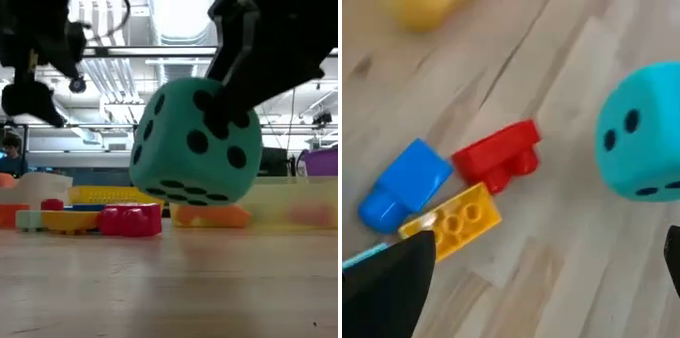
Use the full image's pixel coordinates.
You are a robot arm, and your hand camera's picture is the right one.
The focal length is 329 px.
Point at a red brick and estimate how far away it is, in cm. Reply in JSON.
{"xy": [500, 157], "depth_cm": 23.8}
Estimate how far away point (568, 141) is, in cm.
30.5
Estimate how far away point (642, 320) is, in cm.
32.1
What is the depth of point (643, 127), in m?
0.220
